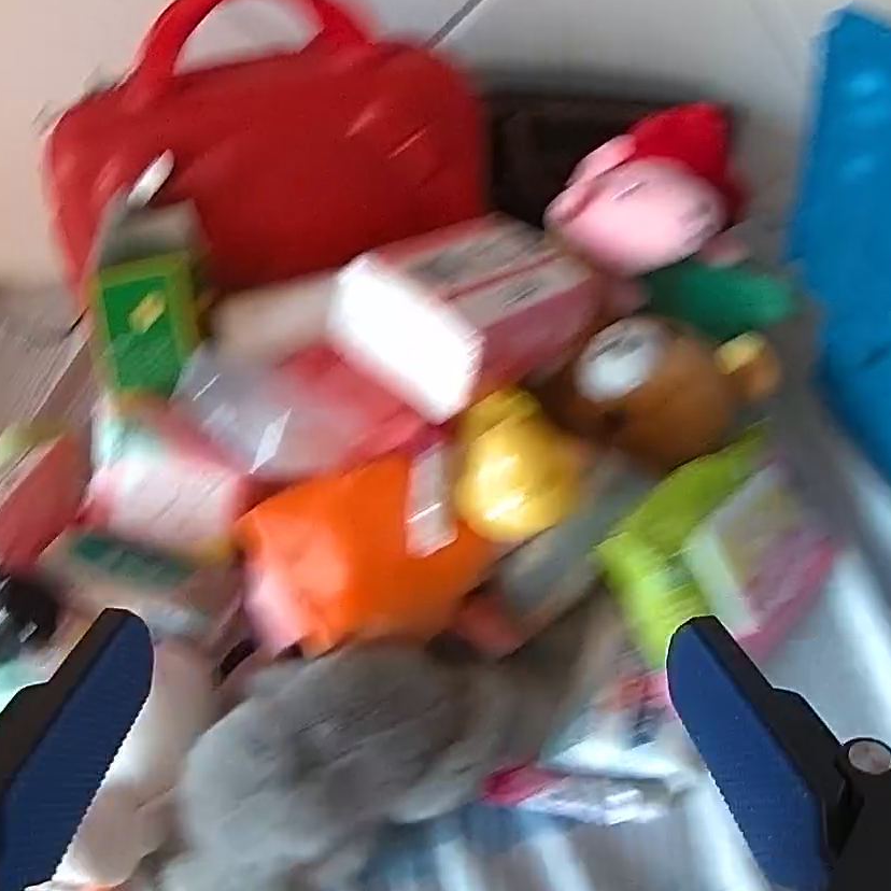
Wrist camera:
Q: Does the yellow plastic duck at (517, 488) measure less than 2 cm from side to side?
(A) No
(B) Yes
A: (A) No
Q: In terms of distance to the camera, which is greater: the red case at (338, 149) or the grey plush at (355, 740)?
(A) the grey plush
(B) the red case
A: (B) the red case
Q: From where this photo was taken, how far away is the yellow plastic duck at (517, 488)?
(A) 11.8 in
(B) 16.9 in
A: (A) 11.8 in
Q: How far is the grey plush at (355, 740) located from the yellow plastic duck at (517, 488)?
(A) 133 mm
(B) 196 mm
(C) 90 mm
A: (A) 133 mm
